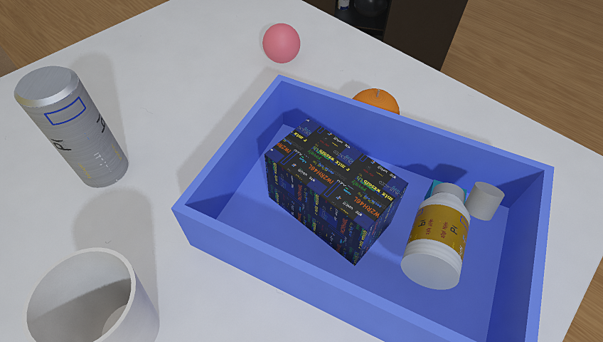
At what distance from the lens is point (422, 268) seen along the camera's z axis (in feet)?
0.99

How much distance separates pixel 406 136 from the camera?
1.308 feet

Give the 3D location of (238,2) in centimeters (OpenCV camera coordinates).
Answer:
(-11.2, -29.9, 65.4)

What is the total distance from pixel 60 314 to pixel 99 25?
7.470 feet

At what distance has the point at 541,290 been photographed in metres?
0.28

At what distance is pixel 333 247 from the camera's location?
37.4 cm

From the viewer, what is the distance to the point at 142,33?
23.48 inches

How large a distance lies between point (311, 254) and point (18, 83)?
310 millimetres

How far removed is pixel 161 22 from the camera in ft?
2.02

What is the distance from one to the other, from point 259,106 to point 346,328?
0.779 ft

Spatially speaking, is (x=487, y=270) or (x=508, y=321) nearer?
(x=508, y=321)

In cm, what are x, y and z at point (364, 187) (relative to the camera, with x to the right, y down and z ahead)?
(5.6, 1.4, 32.9)

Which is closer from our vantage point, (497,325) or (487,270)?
(497,325)

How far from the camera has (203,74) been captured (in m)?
0.54

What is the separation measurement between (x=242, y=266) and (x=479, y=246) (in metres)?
0.24

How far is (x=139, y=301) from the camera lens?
0.27 metres

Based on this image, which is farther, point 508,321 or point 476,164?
point 476,164
